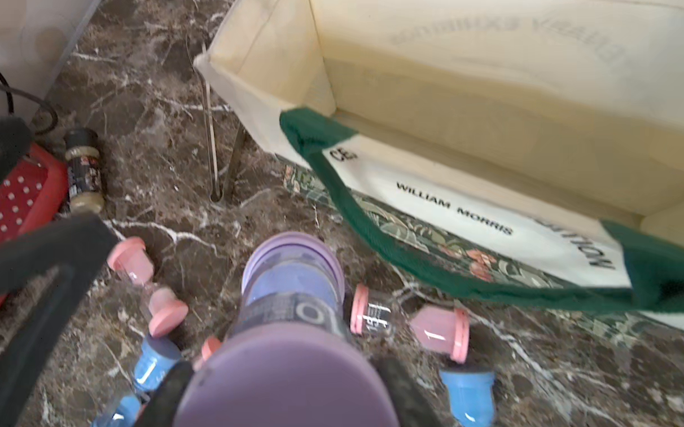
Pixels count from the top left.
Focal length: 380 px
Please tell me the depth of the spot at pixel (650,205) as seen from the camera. 34.4 centimetres
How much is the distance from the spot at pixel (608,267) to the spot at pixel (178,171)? 42.5 centimetres
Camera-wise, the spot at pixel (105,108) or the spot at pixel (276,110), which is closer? The spot at pixel (276,110)
